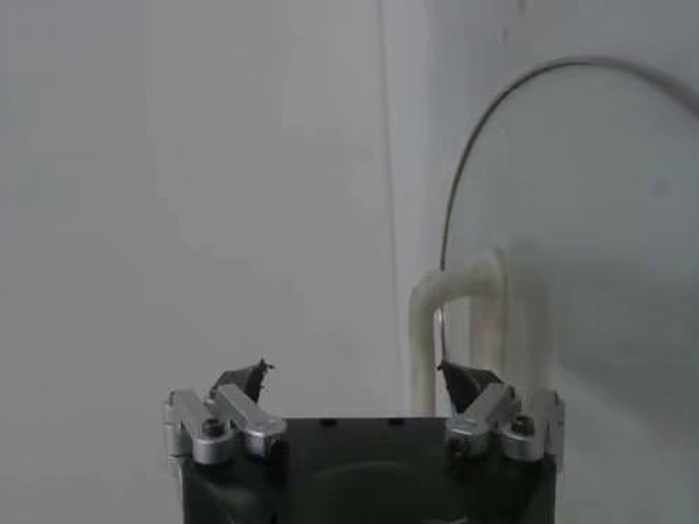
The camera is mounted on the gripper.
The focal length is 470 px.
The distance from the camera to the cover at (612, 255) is 194 mm.
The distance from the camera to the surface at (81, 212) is 480 mm.
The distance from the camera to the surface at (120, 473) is 497 mm.
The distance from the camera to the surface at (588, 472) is 218 mm.
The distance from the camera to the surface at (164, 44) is 491 mm.
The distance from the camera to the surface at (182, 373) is 509 mm.
